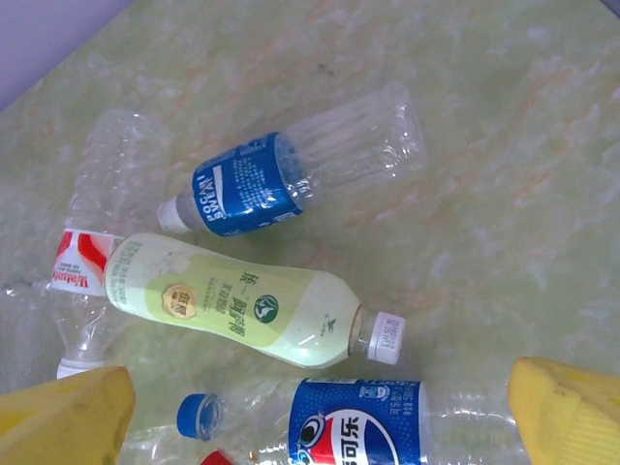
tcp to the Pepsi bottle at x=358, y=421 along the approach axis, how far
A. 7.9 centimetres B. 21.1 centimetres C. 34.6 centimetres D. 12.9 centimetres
A.

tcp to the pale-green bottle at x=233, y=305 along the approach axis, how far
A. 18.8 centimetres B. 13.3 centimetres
B.

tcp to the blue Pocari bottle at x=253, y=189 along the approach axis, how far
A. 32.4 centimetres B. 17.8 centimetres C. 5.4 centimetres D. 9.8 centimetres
B.

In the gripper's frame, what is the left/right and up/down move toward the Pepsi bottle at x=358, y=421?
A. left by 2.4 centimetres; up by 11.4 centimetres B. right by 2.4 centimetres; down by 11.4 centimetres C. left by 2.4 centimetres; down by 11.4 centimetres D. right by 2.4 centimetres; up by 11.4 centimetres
B.

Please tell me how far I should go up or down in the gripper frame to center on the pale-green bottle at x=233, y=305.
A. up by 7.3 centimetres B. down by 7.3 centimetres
B.

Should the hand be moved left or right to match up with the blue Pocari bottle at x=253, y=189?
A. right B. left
B.

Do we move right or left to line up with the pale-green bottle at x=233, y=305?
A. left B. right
A.

